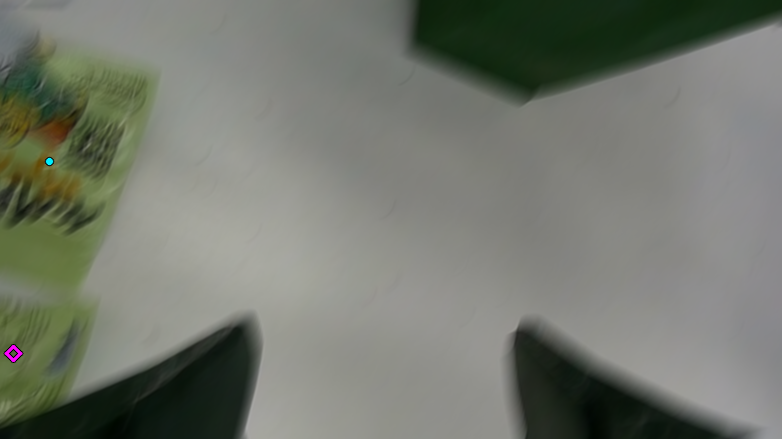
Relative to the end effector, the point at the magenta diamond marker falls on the left.
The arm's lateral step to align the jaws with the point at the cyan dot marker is 14.2 cm left.
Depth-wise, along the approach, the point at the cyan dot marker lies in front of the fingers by 9.9 cm.
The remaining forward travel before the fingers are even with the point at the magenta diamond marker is 3.0 cm.
